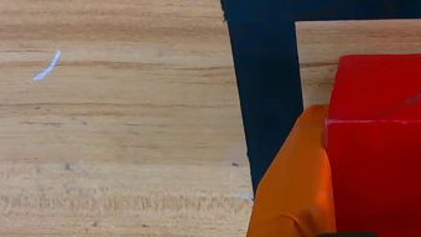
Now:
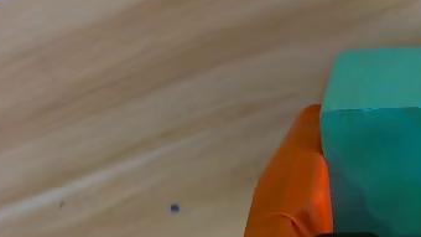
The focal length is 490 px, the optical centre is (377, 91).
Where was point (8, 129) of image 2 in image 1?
out of view
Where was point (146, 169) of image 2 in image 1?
out of view
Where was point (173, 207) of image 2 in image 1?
out of view
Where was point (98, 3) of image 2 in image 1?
out of view
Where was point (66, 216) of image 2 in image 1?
out of view
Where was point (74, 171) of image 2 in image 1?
out of view
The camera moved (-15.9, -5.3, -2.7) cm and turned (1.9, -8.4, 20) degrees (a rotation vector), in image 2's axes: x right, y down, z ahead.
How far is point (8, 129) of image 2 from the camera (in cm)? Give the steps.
In image 1: out of view, so can't triangulate
Depth by eye ≈ 16.8 cm
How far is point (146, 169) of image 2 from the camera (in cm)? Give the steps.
In image 1: out of view, so can't triangulate
Depth by eye ≈ 17.2 cm
